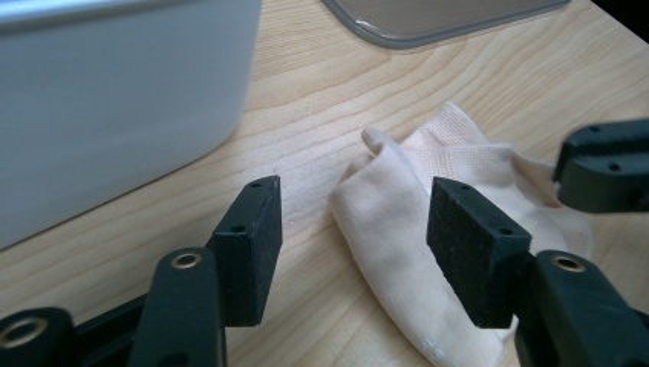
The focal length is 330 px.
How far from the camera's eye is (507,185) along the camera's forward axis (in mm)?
167

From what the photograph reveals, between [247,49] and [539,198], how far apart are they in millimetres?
155

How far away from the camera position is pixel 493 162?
0.165 metres

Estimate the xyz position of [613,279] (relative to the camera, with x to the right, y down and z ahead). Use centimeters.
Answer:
(14.9, 4.9, 17.0)

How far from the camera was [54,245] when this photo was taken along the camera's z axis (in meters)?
0.108

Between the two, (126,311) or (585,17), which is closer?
(126,311)

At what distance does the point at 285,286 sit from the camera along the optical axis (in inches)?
4.82

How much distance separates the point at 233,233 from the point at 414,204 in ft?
0.241

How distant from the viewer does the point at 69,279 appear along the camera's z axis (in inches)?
4.12

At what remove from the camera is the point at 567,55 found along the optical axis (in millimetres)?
288

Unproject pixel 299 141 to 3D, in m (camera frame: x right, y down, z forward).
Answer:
(-0.012, -0.020, 0.158)

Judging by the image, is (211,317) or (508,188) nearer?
(211,317)

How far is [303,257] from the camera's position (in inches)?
5.11

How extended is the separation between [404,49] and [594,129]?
131 millimetres

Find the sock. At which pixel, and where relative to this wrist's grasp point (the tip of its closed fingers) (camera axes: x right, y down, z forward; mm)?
(398, 236), offset (16, 11, 3)

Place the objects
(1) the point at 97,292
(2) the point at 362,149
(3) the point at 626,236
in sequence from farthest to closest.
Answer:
(3) the point at 626,236
(2) the point at 362,149
(1) the point at 97,292

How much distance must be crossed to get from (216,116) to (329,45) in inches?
4.35

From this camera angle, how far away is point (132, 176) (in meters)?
0.114
